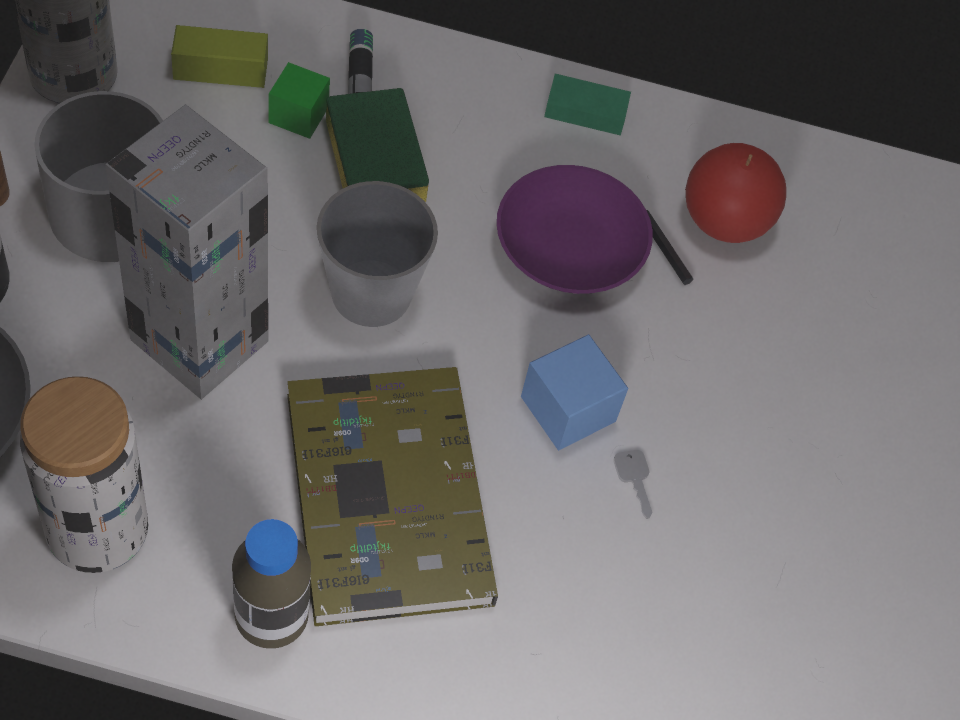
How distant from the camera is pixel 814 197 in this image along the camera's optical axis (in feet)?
4.102

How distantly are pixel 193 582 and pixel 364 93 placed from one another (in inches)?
15.84

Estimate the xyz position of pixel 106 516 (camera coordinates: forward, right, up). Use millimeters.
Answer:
(961, -222, -93)

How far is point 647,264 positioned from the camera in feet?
3.937

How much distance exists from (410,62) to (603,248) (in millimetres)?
225

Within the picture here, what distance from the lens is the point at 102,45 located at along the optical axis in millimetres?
1181

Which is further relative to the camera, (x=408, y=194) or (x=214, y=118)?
(x=214, y=118)

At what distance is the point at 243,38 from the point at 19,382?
334 mm

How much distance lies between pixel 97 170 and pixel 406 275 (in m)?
0.268

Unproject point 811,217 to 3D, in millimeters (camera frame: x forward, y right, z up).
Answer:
(1240, 254, 109)

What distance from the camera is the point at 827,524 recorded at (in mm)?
1103

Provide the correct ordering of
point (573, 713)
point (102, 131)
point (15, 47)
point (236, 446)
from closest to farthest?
point (573, 713) → point (236, 446) → point (102, 131) → point (15, 47)

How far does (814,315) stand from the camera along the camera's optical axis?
1.192 m

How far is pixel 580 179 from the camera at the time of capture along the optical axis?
1.211 meters

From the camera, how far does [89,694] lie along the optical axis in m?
1.923

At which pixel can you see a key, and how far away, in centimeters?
[634, 475], 110.3 centimeters

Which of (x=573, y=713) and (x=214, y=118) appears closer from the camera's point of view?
(x=573, y=713)

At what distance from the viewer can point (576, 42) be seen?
8.358ft
